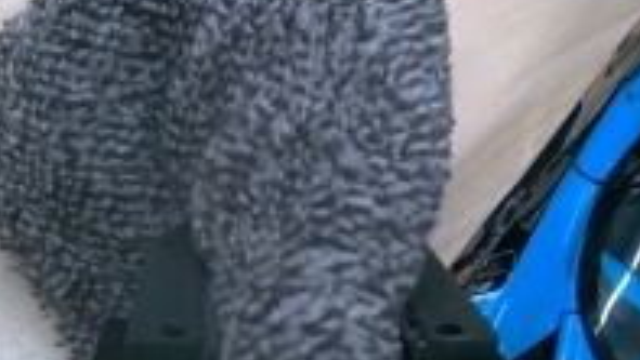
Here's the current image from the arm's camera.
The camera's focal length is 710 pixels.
Question: Need to know the nearer one: point x=557, y=157 or point x=160, y=290.
Answer: point x=160, y=290

Question: Report the depth value at point x=11, y=225. Roughly is fine.
Answer: 10 cm

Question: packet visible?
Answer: no

